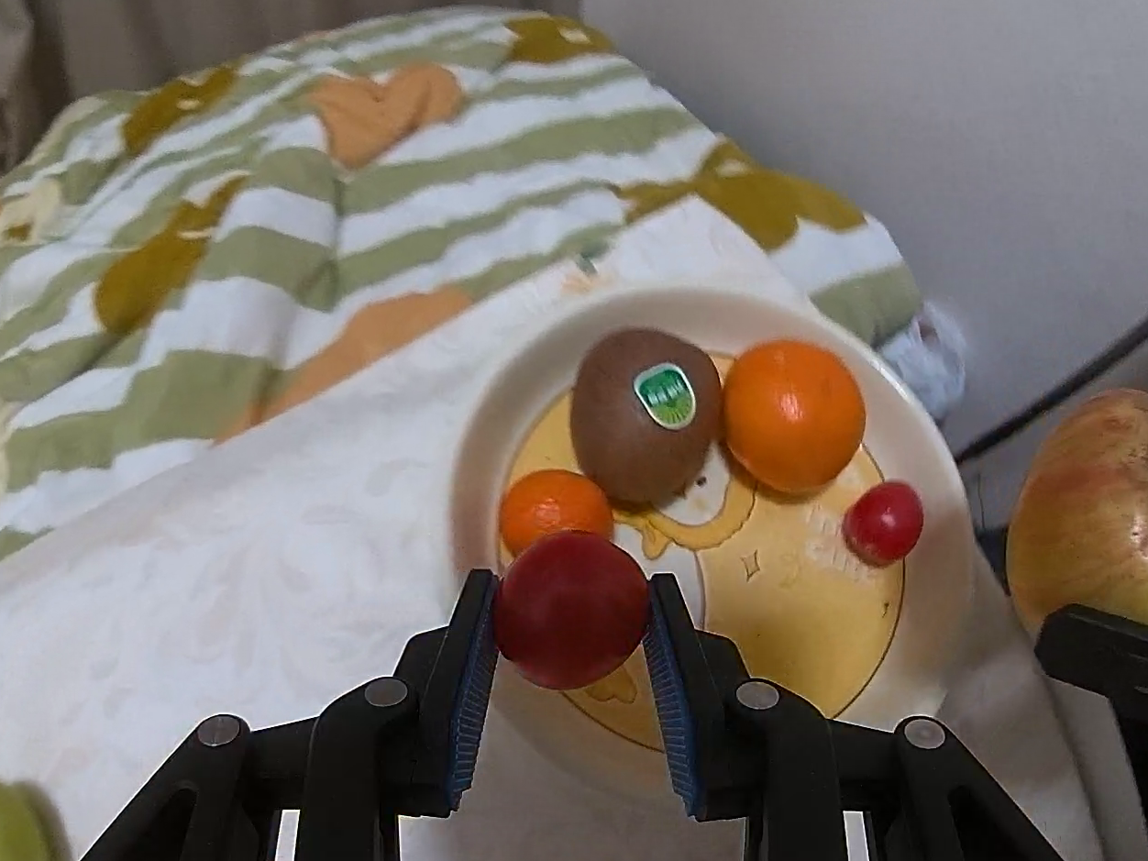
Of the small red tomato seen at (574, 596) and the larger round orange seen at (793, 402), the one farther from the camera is the larger round orange.
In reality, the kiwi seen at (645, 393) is 5.0 centimeters wide.
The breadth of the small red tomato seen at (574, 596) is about 3.1 centimeters.
